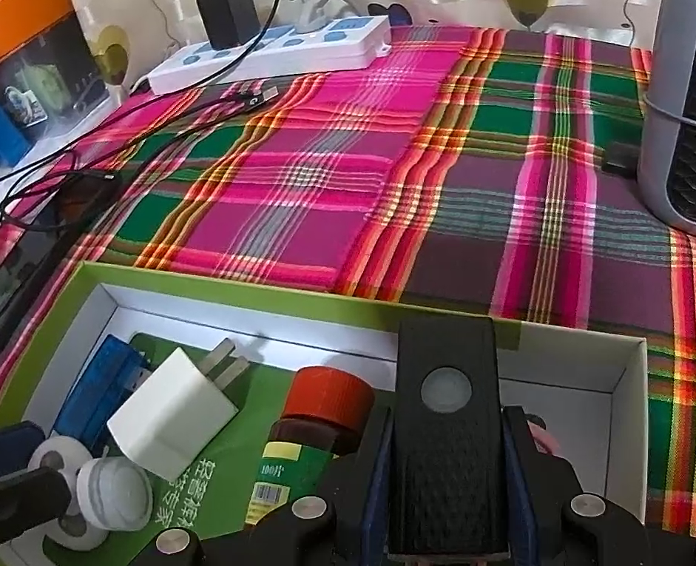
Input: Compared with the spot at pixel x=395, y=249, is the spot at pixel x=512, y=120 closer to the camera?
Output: no
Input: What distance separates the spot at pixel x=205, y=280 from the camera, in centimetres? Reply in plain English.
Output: The spot at pixel x=205, y=280 sits about 16.6 cm away.
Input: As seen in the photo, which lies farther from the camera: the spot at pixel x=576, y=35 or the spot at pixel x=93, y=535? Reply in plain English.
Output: The spot at pixel x=576, y=35 is farther.
